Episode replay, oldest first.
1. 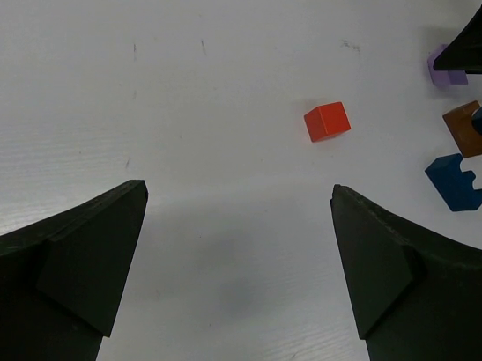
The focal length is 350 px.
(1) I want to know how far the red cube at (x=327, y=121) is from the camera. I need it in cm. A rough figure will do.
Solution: Approximately 33 centimetres
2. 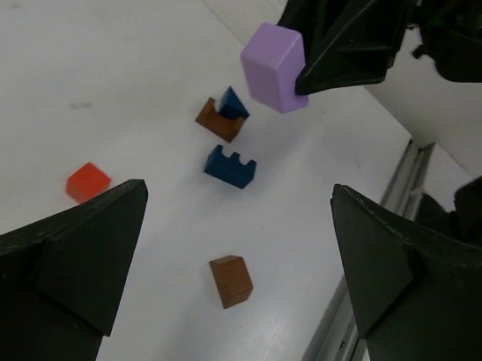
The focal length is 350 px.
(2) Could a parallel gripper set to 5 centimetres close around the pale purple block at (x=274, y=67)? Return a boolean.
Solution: True
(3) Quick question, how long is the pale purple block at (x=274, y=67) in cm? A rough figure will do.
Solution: Approximately 5 centimetres
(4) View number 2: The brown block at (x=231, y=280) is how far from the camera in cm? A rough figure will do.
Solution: Approximately 36 centimetres
